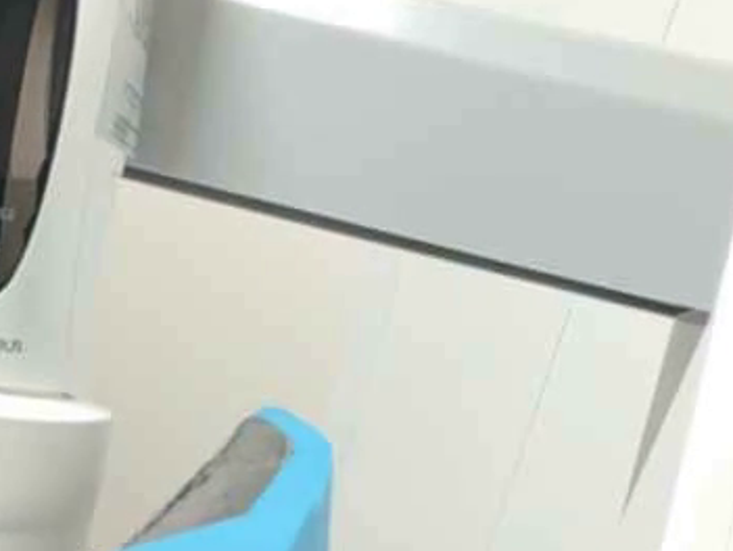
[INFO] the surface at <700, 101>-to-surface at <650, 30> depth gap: 0.133 m
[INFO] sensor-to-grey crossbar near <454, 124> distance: 0.189 m
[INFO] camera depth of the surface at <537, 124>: 0.188 m
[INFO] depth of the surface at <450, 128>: 0.189 m
